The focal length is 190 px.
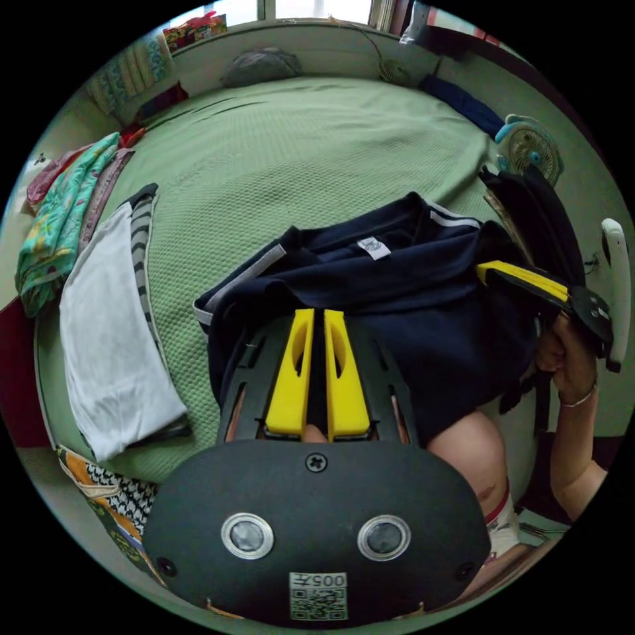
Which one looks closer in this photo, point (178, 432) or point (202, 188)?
point (178, 432)

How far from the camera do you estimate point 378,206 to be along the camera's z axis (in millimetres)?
234

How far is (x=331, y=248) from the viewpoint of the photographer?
203mm

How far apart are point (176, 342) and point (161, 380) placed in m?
0.049

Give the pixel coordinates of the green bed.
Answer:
(278, 152)

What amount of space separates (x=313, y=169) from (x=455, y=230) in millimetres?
237

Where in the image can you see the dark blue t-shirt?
(397,297)

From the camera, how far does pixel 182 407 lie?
16.1 cm

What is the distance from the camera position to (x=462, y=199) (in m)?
0.248

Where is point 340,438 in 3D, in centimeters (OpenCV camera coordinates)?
(0.7, 4.4, 6.3)

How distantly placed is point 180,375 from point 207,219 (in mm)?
207

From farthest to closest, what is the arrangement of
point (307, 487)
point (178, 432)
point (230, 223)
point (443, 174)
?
point (443, 174) → point (230, 223) → point (178, 432) → point (307, 487)

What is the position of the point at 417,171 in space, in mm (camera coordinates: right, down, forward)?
(186, -289, 257)

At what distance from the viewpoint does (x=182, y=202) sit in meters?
0.210

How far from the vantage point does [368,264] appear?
0.197 meters

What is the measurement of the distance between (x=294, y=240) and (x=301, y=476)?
190 mm

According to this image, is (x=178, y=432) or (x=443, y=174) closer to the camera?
(x=178, y=432)

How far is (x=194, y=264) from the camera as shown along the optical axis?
0.194 meters

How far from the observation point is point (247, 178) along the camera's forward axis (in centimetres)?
22.0
